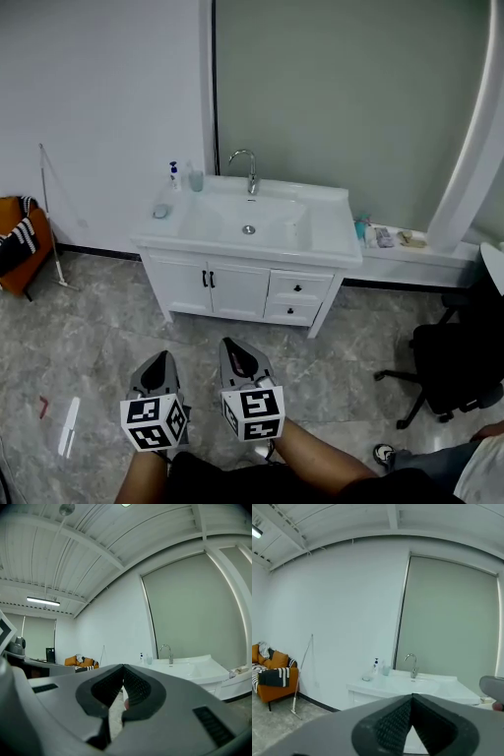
The range from the camera to the vanity located at (399, 683) is 87.3 cm.
The range from the camera to point (433, 549) is 122.6 cm.
The range from the camera to point (400, 568) is 128.9 cm.
The range from the camera to point (368, 593) is 136.2 cm.
The range from the camera to point (491, 606) is 97.2 cm.
The range from the camera to point (489, 647) is 91.5 cm.
